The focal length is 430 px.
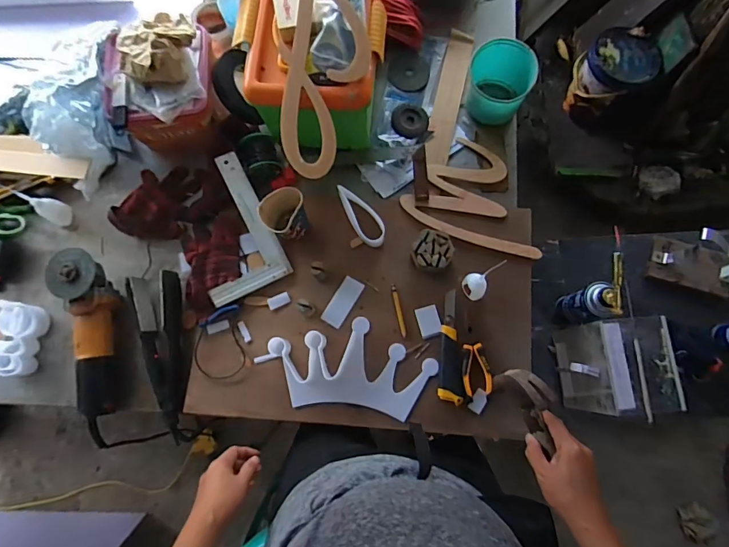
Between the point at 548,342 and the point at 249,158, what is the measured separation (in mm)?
735

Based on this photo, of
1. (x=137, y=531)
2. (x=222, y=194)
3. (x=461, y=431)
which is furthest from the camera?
(x=137, y=531)

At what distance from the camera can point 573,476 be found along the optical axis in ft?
1.719

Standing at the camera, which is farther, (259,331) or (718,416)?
(718,416)

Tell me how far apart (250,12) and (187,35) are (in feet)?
0.395

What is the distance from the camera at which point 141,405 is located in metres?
0.795

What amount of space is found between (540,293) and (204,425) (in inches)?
43.69

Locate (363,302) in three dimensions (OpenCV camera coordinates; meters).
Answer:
(-0.001, 0.053, 0.781)

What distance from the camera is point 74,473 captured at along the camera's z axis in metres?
1.492

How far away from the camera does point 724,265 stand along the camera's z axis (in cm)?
90.7

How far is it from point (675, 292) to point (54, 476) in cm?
190.4

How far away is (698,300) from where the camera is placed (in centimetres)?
89.9

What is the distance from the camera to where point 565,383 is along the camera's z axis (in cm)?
89.1

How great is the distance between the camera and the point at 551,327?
0.927 meters

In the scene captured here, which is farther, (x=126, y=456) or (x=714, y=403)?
(x=126, y=456)

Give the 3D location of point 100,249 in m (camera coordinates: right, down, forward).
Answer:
(-0.511, -0.048, 0.865)

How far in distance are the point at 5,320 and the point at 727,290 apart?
143.4cm

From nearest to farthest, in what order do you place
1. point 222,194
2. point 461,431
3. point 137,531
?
point 461,431, point 222,194, point 137,531

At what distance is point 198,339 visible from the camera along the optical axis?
78.4 centimetres

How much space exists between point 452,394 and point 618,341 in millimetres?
295

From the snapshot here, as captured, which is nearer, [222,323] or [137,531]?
[222,323]

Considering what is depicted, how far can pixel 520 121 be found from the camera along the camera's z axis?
1.595 m

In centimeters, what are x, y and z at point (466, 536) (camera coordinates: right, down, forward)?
(9.2, 23.7, 38.2)
